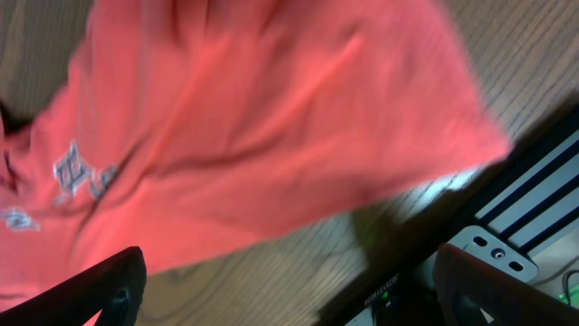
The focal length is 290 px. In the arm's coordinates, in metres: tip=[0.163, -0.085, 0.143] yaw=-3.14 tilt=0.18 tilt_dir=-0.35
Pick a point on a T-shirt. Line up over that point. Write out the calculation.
T-shirt: at (246, 116)
Going straight down, the gripper lands at: (320, 136)
Error right in the image ≈ -0.061 m
Error up in the image ≈ 0.014 m
Image right, in the arm's axes = (cos(yaw), sin(yaw)) = (cos(-3.14), sin(-3.14)) = (-1.000, -0.002)
Image up, in the arm's axes = (-sin(yaw), cos(yaw)) = (0.002, -1.000)
Move = error right · image right + error up · image up = -0.061 · (-1.000, -0.002) + 0.014 · (0.002, -1.000) = (0.061, -0.014) m
New position = tip + move = (0.163, -0.085) + (0.061, -0.014) = (0.224, -0.099) m
Distance to move = √(0.061² + (-0.014)²) = 0.063 m
Lined up before the move (within 0.02 m)? 0.063 ≥ 0.02, so no
